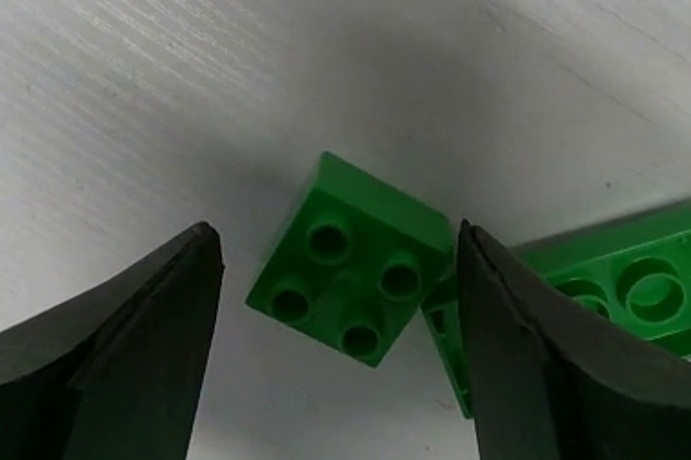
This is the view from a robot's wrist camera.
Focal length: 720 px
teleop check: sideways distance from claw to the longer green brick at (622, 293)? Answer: I'd say 6.1 centimetres right.
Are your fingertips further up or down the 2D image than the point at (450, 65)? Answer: The fingertips are further down in the 2D image.
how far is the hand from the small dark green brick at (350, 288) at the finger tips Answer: About 1.1 centimetres from the small dark green brick at (350, 288).
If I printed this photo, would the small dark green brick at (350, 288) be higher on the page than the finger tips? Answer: No.
